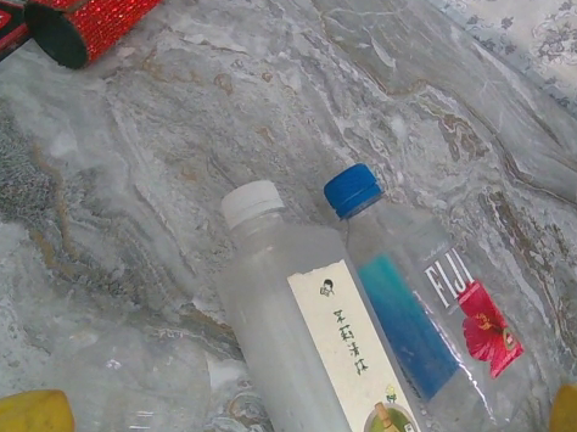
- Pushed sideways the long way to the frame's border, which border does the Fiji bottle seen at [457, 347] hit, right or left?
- left
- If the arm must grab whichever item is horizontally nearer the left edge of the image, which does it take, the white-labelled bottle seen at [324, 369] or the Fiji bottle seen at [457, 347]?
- the white-labelled bottle
